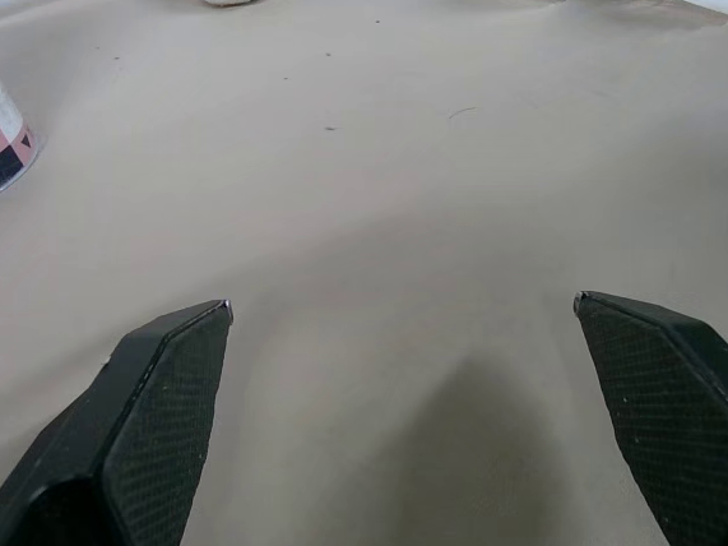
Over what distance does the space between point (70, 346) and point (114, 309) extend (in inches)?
0.55

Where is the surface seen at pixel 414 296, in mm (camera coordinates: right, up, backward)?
(14, -6, -133)

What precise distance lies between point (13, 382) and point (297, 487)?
7.7 centimetres

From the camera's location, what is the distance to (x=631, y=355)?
80mm

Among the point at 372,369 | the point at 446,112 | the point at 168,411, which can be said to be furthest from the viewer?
the point at 446,112

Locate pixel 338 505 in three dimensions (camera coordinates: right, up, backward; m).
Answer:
(-0.005, -0.045, -0.096)

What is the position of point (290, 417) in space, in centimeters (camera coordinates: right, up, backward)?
(-1.6, -3.2, -11.0)

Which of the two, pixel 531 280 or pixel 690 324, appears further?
pixel 531 280

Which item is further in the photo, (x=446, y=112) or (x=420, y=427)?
(x=446, y=112)

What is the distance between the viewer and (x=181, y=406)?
75mm

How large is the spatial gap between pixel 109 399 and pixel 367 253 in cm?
9.2

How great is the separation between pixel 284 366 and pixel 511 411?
5.3cm

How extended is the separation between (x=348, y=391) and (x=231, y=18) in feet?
0.913

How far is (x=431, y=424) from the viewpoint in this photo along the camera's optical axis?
4.20 inches

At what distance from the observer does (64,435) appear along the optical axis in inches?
2.32

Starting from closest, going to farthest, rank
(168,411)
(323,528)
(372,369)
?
1. (168,411)
2. (323,528)
3. (372,369)

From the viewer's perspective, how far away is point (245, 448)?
105 millimetres

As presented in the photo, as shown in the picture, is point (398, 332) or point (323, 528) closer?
point (323, 528)

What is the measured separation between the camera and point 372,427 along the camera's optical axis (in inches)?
4.22

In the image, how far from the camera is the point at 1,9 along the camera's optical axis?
33.8cm

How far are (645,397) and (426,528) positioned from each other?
46 mm

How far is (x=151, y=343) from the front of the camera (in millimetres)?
74

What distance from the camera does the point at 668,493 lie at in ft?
0.229
